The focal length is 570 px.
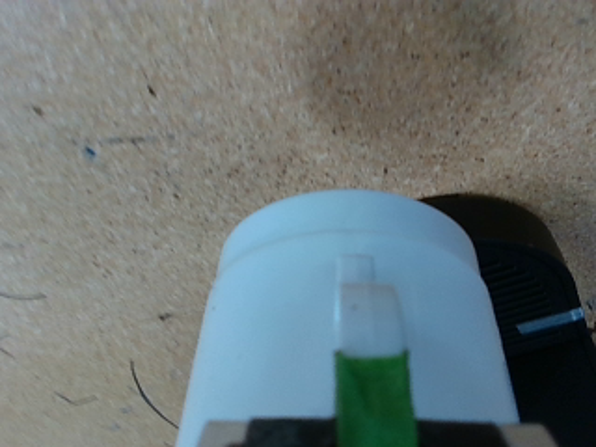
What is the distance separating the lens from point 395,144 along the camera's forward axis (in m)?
0.243

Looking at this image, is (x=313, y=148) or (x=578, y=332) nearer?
(x=313, y=148)

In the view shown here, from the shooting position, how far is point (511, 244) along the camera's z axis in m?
0.247

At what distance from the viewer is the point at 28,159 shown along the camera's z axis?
0.242m

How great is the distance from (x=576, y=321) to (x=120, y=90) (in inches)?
9.47

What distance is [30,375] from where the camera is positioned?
363 millimetres

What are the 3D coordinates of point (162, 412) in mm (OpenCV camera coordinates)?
(-102, 134, 403)

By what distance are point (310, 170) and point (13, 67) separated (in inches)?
4.78

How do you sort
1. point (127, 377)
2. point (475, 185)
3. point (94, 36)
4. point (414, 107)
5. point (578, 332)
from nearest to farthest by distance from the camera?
point (94, 36) → point (414, 107) → point (475, 185) → point (578, 332) → point (127, 377)

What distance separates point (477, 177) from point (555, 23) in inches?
2.90

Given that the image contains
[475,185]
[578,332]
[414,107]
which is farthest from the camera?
[578,332]

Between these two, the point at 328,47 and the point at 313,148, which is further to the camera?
the point at 313,148

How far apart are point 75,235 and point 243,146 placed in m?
0.099

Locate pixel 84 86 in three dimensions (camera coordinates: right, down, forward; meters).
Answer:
(-0.085, -0.052, 0.218)

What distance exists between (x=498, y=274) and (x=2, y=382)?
31.3 centimetres

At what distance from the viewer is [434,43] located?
0.695ft

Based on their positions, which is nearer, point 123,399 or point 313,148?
point 313,148

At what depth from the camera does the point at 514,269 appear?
0.846 ft

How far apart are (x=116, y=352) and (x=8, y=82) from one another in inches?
7.35

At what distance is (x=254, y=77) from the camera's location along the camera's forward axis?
0.218 meters

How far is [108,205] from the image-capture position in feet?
0.859

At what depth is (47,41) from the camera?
0.206 metres

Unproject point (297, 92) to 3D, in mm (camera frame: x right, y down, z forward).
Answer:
(-4, -51, 224)
